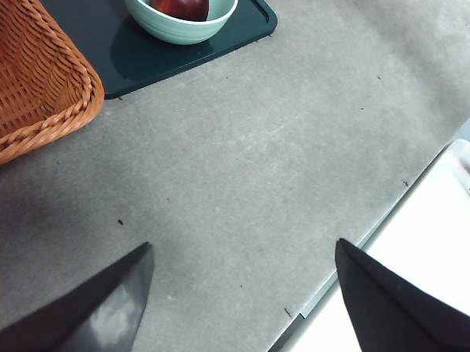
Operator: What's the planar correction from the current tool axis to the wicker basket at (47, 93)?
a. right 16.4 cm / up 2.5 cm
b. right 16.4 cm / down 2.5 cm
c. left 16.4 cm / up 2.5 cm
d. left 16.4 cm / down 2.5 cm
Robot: c.
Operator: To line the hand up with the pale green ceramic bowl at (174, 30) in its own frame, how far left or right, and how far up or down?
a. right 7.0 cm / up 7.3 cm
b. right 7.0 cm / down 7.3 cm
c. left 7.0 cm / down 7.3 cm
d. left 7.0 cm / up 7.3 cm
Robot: d.
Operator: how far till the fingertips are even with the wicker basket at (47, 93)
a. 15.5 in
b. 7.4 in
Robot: b.
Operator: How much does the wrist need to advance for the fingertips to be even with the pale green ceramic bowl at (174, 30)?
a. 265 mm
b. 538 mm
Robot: a.
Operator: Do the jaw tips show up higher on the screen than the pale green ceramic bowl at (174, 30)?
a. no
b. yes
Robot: a.
